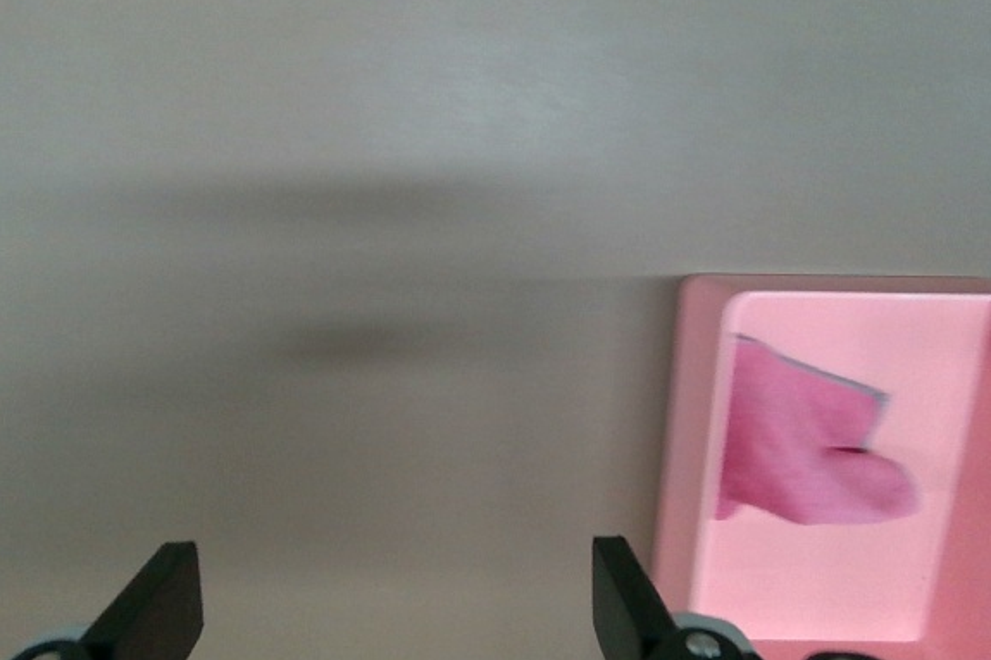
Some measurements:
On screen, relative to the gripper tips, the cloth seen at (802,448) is higher.
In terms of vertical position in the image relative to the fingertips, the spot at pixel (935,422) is further up.
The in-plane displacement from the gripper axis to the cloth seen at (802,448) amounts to 0.279 m right and 0.083 m down.
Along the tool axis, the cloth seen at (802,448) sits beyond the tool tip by 0.316 m.
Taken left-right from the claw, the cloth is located 0.279 m right.
